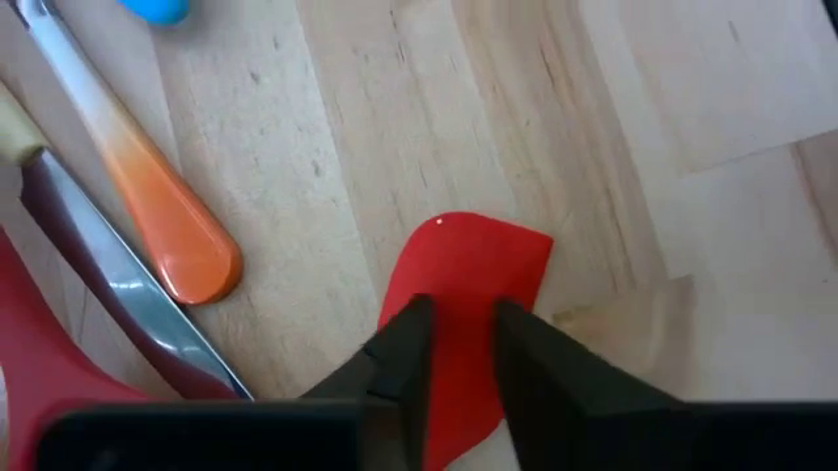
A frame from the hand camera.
Prompt: If the red utensil at [56, 383] were dragged vertically to the bottom of the photo, would the bottom-right quarter contain it?
A: no
B: yes
Response: A

Prompt: Is a leftward move in the image the correct choice for getting from the red utensil at [56, 383] to the orange-tipped utensil at [190, 246]?
A: no
B: yes
Response: A

Prompt: Sweeping a ruler's edge bottom-to-top across the picture, which object does it meet first, the orange-tipped utensil at [190, 246] or the red utensil at [56, 383]?
A: the red utensil
B: the orange-tipped utensil
Response: A

Prompt: If a waterline drawn on the image rose steadily from its bottom edge, which of the red utensil at [56, 383] or the orange-tipped utensil at [190, 246] would it reach last?
A: the red utensil
B: the orange-tipped utensil
Response: B

Prompt: To get closer to the orange-tipped utensil at [190, 246], which way should the gripper slide sideways in the camera's view, left or right?
A: left
B: right
Response: A

